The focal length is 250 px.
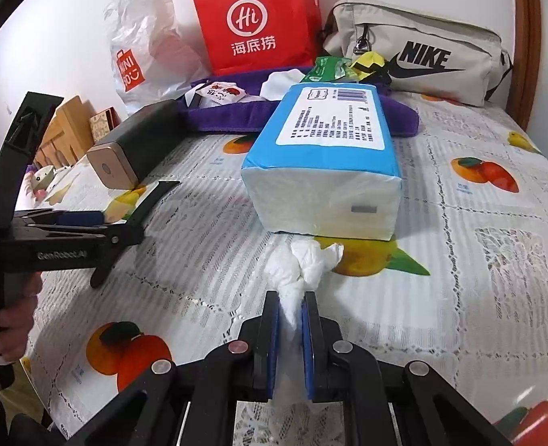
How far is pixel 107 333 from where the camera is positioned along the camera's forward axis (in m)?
0.135

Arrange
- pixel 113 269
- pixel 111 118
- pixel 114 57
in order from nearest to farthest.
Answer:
1. pixel 113 269
2. pixel 114 57
3. pixel 111 118

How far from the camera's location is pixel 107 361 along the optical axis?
120 mm

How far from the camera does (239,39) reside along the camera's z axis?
1.290ft

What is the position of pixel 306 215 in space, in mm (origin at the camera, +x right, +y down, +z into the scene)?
(20, -5, 150)

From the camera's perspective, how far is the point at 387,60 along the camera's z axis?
0.323 m

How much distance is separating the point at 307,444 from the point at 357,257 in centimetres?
11.0

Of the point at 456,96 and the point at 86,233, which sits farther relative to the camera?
the point at 456,96

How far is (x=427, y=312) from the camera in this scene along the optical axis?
0.361 ft

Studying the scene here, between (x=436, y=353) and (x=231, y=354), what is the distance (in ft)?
0.333

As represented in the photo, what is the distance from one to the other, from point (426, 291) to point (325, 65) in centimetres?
31.0

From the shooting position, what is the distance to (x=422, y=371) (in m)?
0.055

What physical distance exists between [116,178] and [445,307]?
34.3 centimetres

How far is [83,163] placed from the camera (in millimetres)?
401

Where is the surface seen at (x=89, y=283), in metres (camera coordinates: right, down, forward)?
(-0.166, 0.051, 0.170)

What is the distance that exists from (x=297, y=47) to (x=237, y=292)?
44.3 centimetres

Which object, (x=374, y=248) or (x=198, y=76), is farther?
(x=198, y=76)

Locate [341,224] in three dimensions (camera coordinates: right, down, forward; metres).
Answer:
(0.041, 0.000, 0.148)

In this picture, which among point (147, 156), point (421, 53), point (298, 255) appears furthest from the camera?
point (421, 53)

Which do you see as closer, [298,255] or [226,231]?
[298,255]

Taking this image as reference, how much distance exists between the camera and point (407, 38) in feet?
0.934

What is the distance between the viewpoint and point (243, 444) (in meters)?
0.080

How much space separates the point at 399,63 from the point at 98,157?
0.469 metres
